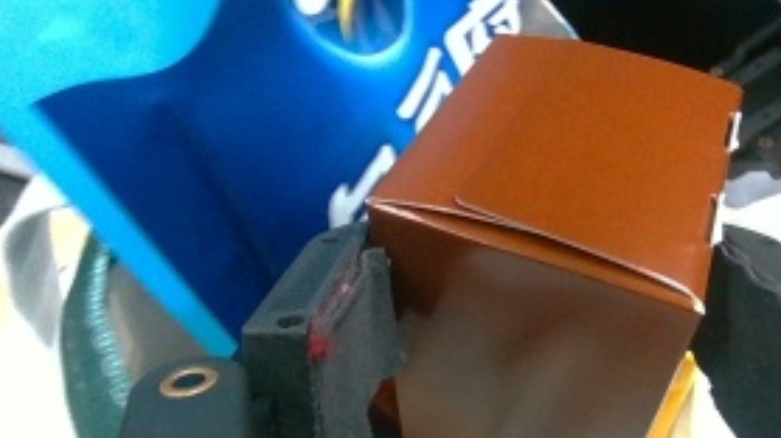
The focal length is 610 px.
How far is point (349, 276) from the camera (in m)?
0.086
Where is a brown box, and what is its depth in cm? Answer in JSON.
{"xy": [543, 200], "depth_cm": 9.0}
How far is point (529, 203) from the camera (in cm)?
9.0
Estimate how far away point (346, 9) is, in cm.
13.8
